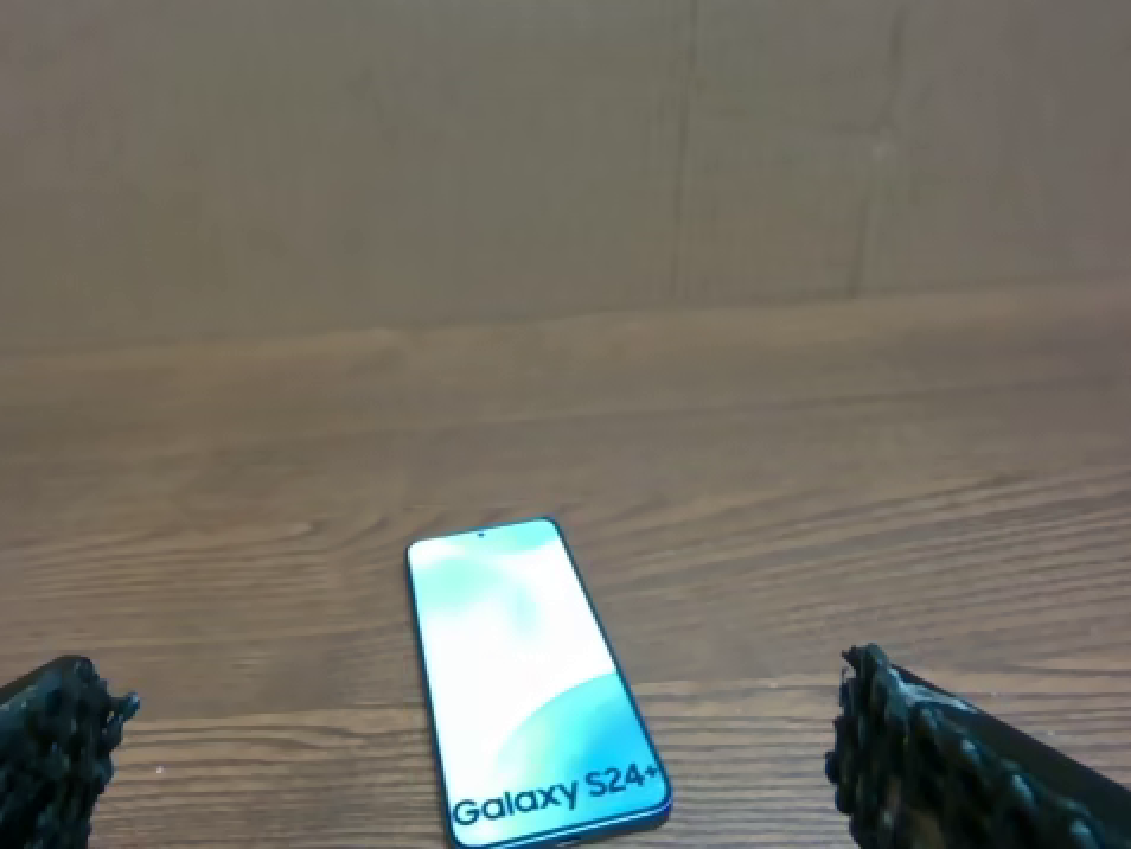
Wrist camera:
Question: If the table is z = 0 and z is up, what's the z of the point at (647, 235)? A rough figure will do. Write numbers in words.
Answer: fifty-eight millimetres

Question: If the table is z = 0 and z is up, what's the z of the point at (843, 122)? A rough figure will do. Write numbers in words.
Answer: one hundred thirty-one millimetres

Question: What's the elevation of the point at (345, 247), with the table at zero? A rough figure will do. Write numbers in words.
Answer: sixty-seven millimetres

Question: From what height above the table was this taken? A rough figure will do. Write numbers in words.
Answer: two hundred forty-seven millimetres

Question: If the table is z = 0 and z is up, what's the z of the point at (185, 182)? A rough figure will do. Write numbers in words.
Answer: one hundred twenty-six millimetres

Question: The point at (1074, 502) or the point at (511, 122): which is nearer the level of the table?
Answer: the point at (1074, 502)

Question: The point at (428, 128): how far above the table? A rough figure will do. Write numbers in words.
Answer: one hundred forty-nine millimetres

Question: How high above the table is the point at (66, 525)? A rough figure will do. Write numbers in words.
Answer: zero millimetres

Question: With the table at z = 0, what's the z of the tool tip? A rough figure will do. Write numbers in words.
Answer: one hundred sixty-nine millimetres

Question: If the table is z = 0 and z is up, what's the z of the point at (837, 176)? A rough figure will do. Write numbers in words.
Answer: ninety-three millimetres

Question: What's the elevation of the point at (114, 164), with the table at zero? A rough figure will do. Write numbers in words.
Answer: one hundred forty-two millimetres

